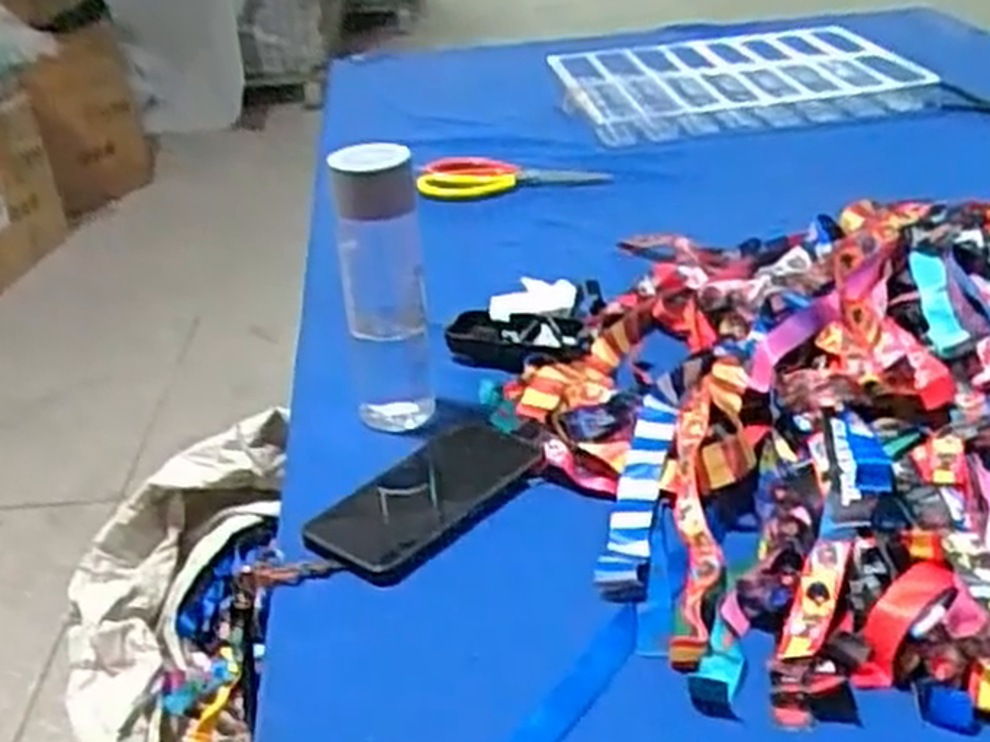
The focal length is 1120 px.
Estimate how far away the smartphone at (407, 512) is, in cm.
73.2
